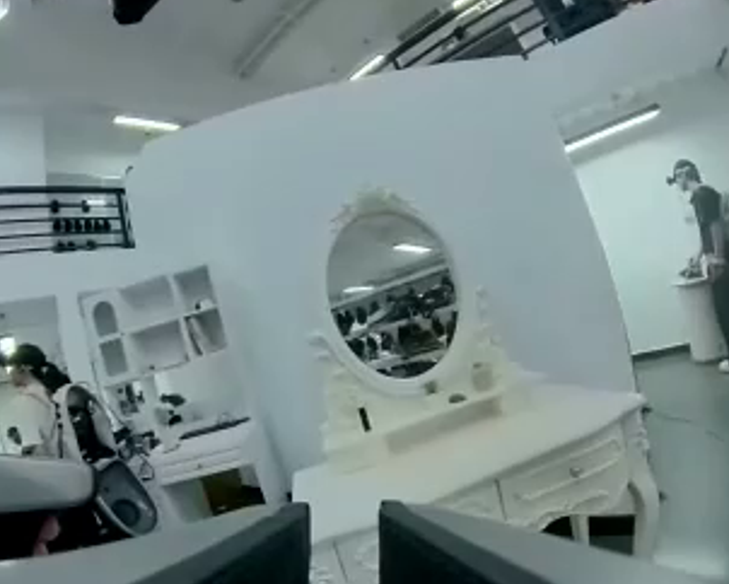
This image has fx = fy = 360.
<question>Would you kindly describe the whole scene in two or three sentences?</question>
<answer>A white dressing table with carved details and an oval mirror stands against a pale partition, and a white shelving unit with a desk is to its left. One person wearing a dark cap is at the left edge, and another wearing something on their head stands beside a white stand at the right. Dark gripper jaws reach in from the bottom, while ceiling lights and dark railings are visible above.</answer>
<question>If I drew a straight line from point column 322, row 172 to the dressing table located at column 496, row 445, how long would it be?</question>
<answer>5.1 feet</answer>
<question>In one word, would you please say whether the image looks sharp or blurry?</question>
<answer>Blurry</answer>
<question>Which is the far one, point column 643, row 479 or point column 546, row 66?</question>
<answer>point column 546, row 66</answer>
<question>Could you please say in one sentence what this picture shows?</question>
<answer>It shows a tilted view of a bright indoor space with an ornate white dressing table and oval mirror in front of a pale partition, with people off to either side.</answer>
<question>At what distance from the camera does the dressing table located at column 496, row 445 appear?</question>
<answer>2.9 feet</answer>
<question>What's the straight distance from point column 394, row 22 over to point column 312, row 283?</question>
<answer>19.1 feet</answer>
